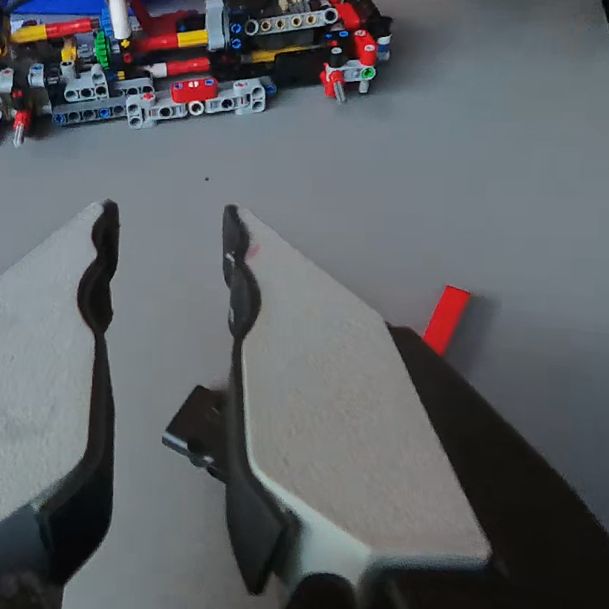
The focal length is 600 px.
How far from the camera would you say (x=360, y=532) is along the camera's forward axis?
0.070 metres

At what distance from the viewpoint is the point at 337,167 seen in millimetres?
286

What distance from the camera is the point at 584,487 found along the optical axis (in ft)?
0.646

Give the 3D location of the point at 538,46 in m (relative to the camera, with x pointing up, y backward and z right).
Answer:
(0.146, -0.360, 0.122)

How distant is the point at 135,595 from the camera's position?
0.534 feet

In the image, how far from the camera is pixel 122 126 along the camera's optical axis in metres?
0.300

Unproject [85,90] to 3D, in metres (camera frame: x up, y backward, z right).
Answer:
(0.115, -0.293, -0.118)

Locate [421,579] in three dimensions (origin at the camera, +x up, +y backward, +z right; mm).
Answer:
(-28, -68, 10)

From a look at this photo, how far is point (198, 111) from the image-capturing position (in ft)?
0.982

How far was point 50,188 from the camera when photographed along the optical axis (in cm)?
26.5

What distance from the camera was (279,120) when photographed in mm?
308

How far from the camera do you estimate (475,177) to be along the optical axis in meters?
0.285
